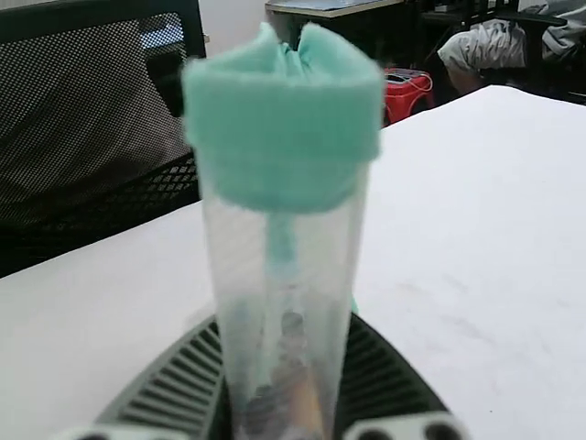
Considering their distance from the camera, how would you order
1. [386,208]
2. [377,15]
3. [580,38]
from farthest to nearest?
1. [377,15]
2. [580,38]
3. [386,208]

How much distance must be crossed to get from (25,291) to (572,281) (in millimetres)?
437

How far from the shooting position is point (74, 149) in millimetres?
607

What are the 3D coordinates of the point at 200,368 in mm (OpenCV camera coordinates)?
(-21, 33, 93)

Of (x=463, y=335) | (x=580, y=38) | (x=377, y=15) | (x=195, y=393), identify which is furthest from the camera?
(x=377, y=15)

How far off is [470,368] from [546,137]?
350mm

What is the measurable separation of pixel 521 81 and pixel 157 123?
1.408 m

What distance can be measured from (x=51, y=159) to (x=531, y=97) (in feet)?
2.257

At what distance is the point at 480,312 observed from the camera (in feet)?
0.933

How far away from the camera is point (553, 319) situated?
0.886 feet

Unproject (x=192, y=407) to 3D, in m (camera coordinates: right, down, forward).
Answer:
(-0.020, 0.037, 0.083)

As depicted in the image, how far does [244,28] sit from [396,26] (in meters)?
0.704

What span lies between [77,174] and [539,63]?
60.12 inches

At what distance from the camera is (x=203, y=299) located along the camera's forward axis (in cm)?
32.5

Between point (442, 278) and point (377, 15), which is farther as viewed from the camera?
point (377, 15)

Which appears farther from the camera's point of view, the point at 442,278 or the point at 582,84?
the point at 582,84

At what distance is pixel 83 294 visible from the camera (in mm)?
349

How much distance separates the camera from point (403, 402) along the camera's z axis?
0.084 m

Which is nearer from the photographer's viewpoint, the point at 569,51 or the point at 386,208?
the point at 386,208

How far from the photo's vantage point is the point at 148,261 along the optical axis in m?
0.377

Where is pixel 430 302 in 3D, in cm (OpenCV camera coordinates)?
(9.9, 5.9, 29.8)

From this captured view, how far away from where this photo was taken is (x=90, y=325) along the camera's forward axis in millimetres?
316

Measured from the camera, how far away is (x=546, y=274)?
0.997 feet
